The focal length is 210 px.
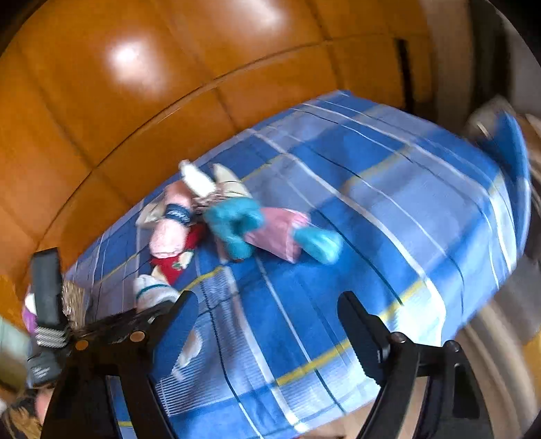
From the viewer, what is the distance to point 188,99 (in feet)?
1.51

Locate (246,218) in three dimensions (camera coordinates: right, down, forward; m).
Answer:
(-0.024, -0.001, 0.214)

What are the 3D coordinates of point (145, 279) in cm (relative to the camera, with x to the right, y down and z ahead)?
(-14.3, 6.7, 20.8)

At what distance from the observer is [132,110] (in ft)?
1.32

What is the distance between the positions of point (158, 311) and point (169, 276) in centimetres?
10.0

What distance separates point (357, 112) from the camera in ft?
1.40

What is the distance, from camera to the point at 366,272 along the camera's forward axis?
194mm

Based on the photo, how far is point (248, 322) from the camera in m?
0.20

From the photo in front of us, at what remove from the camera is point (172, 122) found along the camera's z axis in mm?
476

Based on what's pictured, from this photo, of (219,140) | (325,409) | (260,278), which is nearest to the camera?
(325,409)

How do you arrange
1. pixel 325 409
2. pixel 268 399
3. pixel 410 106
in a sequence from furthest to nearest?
pixel 410 106
pixel 268 399
pixel 325 409

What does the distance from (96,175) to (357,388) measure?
2.266ft

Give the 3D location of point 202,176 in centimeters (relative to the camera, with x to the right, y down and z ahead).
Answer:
(-9.1, -5.9, 27.5)

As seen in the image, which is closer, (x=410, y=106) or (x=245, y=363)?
(x=245, y=363)

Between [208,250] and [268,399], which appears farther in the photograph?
[208,250]

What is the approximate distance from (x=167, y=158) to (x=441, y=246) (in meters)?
0.62

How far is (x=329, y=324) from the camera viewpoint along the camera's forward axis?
175mm

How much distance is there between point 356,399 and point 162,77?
0.67 metres

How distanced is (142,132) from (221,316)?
0.50 meters

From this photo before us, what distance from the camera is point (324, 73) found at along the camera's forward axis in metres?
0.56

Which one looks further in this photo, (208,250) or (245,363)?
(208,250)

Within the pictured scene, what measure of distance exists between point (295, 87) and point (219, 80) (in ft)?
0.77

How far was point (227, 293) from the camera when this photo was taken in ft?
0.77
